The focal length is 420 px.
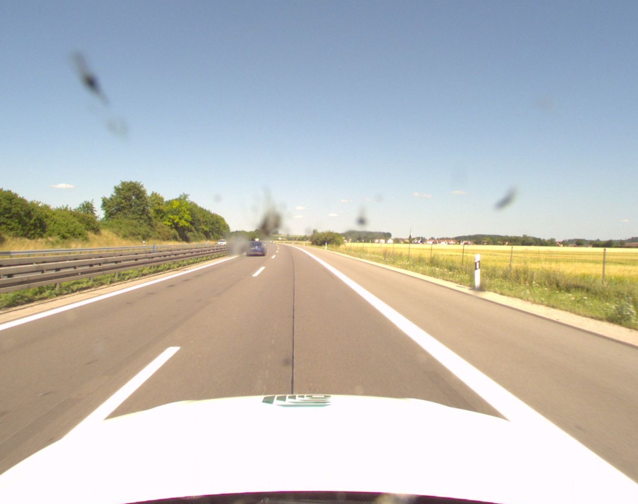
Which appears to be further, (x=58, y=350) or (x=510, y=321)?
(x=510, y=321)

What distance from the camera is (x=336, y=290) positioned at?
12417mm

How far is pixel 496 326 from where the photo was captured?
724cm

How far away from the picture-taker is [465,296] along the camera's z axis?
1094 cm

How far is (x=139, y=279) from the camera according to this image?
16679mm

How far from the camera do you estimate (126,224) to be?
6831cm

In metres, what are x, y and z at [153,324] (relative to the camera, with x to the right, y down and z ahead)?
(-3.06, 1.30, 7.57)

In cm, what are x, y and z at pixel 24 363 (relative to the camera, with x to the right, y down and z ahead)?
(-377, 140, 515)

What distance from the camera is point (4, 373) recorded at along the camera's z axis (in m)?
4.72

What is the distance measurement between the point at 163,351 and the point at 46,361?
142cm

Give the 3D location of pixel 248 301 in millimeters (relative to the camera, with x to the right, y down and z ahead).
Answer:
(-1748, 1190, 10174)

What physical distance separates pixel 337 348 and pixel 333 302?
13.8ft

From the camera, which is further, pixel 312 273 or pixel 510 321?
pixel 312 273

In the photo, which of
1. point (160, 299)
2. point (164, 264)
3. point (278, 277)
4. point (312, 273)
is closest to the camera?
point (160, 299)

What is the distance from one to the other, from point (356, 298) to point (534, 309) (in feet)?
12.8

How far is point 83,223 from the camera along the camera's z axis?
2162 inches

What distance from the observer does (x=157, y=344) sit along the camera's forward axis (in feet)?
19.9

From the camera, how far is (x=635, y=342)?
250 inches

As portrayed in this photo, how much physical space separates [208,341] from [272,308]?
303 centimetres

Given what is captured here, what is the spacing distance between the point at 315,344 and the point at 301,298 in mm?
4629

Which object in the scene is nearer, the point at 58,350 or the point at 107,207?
the point at 58,350

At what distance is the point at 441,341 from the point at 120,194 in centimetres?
7816

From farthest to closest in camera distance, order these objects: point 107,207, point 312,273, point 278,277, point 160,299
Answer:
point 107,207 → point 312,273 → point 278,277 → point 160,299
